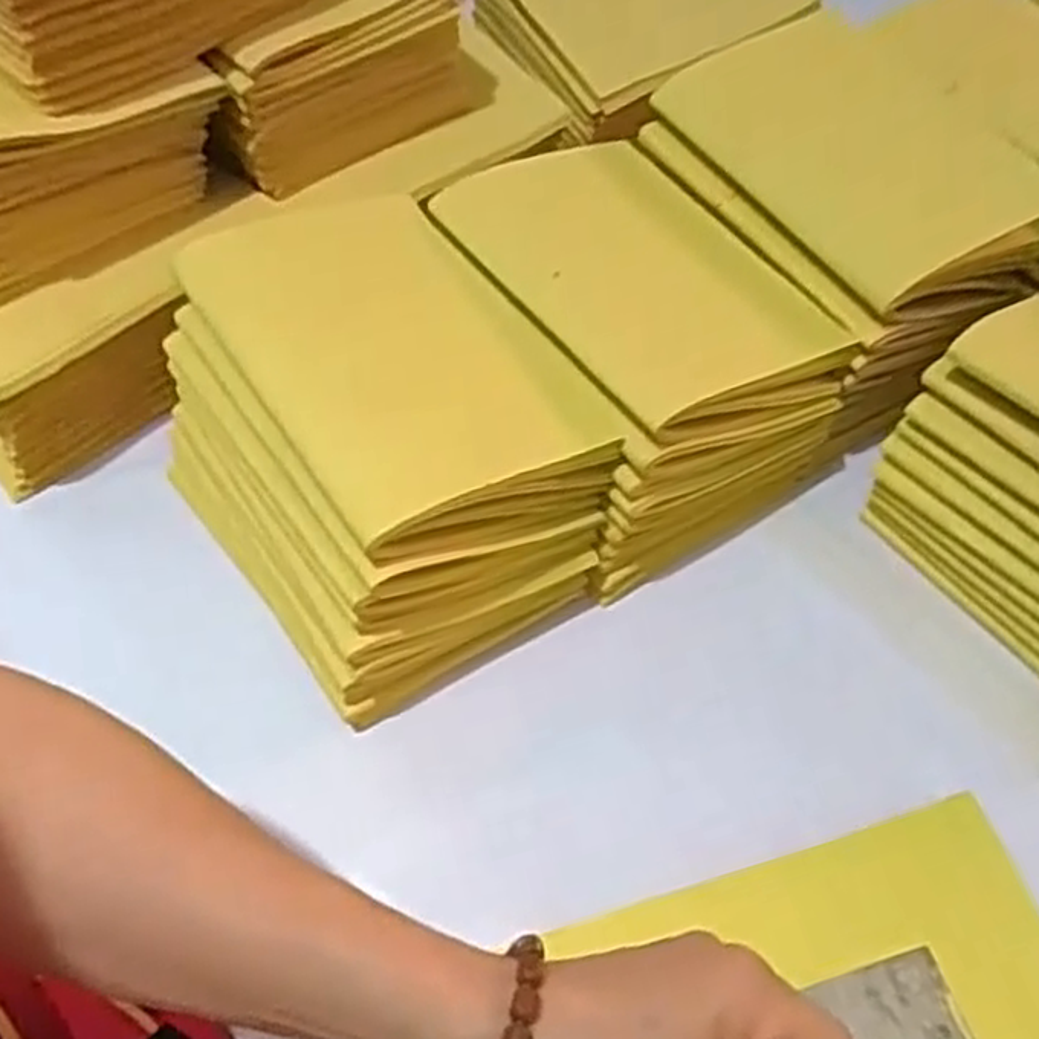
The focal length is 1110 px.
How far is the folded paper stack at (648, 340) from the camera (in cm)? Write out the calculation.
Opposite edges: (557, 151), (729, 535)
Actual size ≈ 19.0 cm
Apparent size = √((729 − 557)² + (535 − 151)²) = 421 px
Depth = focal length × actual size / apparent size = 1110 × 19.0 / 421 = 50.1 cm
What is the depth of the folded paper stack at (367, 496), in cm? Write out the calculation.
Opposite edges: (240, 225), (532, 630)
Actual size ≈ 20.9 cm
Apparent size = √((532 − 240)² + (630 − 225)²) = 499 px
Depth = focal length × actual size / apparent size = 1110 × 20.9 / 499 = 46.5 cm
